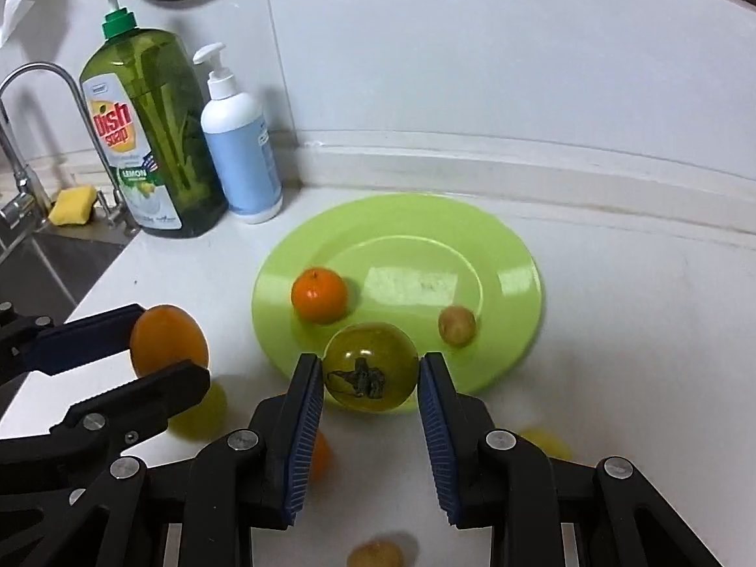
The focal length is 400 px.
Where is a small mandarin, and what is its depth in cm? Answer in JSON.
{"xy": [319, 294], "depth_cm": 27.9}
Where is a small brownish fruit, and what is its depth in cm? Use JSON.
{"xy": [456, 324], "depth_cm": 25.5}
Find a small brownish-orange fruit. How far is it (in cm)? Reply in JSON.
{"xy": [376, 562], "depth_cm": 15.3}
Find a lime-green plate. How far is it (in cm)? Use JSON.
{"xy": [430, 225], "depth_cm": 35.6}
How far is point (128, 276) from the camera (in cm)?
37.1
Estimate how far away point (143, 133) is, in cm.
31.6
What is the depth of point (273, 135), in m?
0.437
